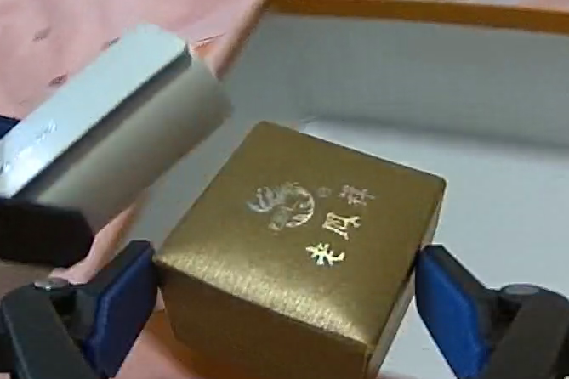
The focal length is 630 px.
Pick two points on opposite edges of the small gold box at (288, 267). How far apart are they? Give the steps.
Physical size ≈ 5.6 cm
Edges: (241, 367), (345, 147)
Size in the image = sqrt((345 - 241)^2 + (367 - 147)^2) = 243 px
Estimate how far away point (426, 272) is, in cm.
12.2
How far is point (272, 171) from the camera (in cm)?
14.2
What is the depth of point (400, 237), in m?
0.130
